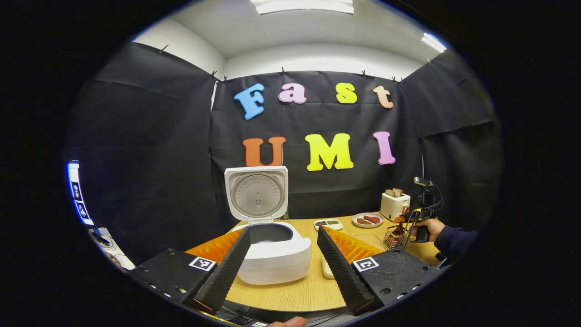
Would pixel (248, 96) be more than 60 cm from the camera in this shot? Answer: Yes.
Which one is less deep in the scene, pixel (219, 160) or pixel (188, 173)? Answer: Pretty sure it's pixel (188, 173).
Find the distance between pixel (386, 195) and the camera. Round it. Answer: About 69 cm.
